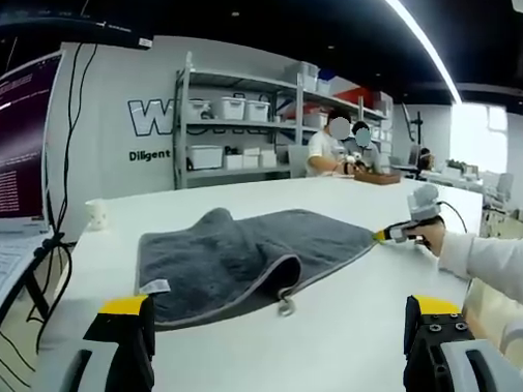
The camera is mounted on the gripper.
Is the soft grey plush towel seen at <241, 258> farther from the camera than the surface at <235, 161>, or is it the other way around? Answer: The surface at <235, 161>
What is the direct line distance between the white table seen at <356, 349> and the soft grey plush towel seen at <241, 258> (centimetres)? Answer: 24.2 centimetres
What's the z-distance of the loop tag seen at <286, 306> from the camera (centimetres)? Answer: 28.5 centimetres
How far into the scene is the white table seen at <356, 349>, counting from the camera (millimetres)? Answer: 194 millimetres
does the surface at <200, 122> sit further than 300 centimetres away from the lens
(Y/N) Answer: N
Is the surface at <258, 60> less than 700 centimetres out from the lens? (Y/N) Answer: Y
